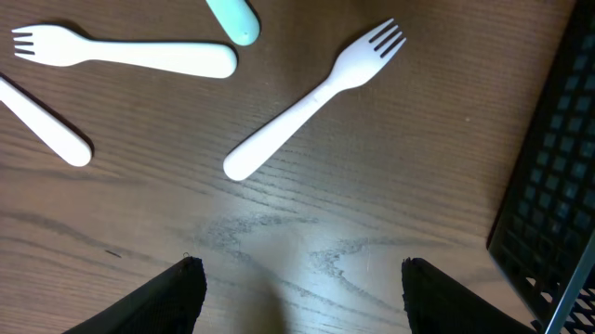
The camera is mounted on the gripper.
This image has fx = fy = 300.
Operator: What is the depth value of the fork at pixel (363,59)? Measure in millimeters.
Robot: 201 millimeters
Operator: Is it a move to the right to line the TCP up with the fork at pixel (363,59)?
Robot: yes
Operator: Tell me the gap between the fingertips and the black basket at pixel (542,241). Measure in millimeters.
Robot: 175 millimeters
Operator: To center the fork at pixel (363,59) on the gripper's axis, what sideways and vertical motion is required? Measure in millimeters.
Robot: 42 millimeters right and 48 millimeters up
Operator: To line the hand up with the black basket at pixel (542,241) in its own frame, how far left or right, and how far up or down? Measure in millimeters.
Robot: 150 millimeters right and 50 millimeters down
